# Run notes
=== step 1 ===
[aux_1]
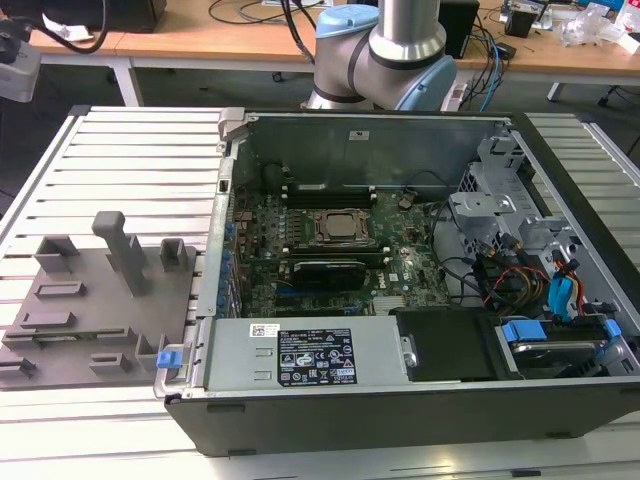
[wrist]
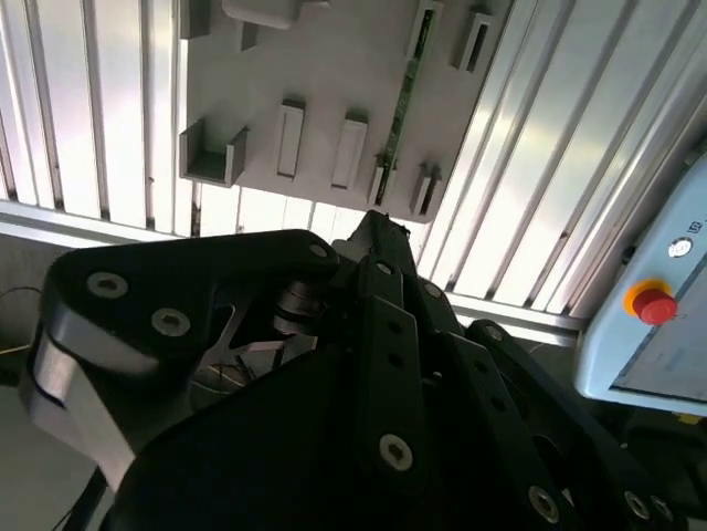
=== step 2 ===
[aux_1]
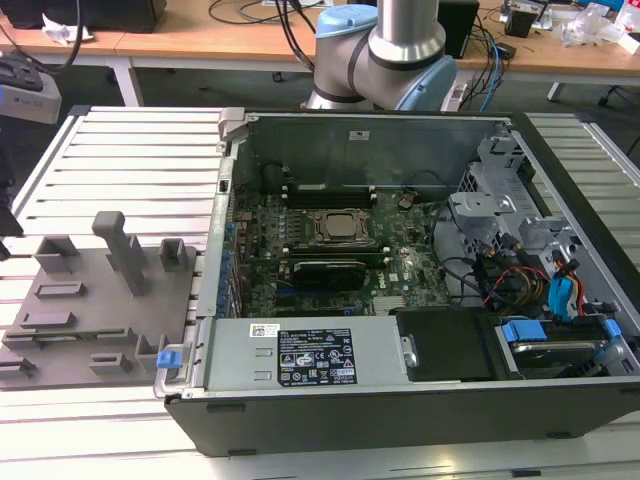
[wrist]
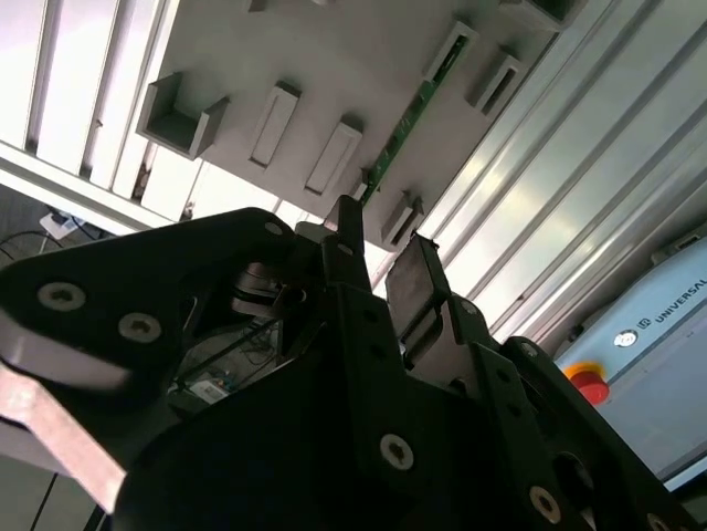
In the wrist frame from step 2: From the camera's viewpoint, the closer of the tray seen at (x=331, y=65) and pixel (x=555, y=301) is the tray seen at (x=331, y=65).
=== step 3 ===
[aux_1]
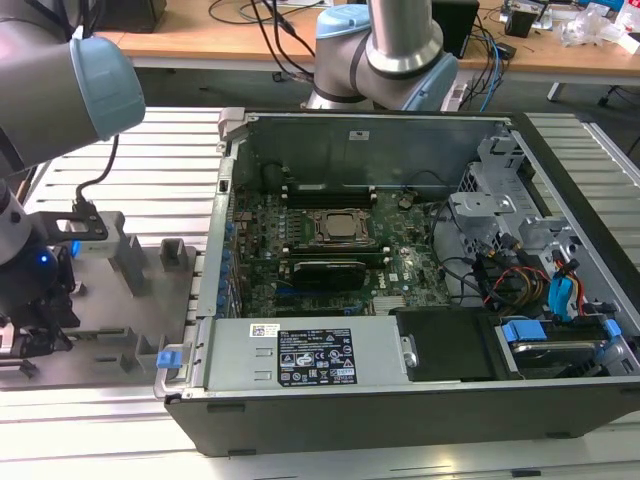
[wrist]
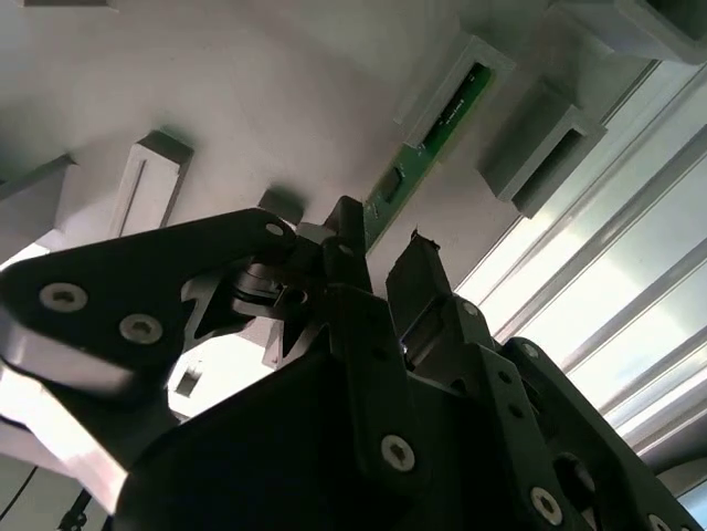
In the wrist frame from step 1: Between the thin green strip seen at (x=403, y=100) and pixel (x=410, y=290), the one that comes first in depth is pixel (x=410, y=290).
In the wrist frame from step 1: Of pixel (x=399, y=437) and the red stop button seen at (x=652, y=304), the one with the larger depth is the red stop button seen at (x=652, y=304).
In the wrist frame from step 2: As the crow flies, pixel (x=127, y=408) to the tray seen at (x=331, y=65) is 25.6 cm.
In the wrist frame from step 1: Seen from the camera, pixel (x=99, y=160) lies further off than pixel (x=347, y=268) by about 23.2 cm.
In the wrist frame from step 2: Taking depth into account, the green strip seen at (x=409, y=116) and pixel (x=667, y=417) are 36.8 cm apart.
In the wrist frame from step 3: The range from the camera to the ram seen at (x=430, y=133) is 13.7 cm.
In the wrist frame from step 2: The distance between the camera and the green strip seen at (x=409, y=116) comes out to 28.8 cm.
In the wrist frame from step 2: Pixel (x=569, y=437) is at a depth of 10.1 cm.
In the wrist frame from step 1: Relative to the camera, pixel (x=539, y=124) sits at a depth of 32.8 cm.
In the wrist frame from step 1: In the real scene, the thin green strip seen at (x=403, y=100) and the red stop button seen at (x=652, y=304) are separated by 25.3 cm, point to point.
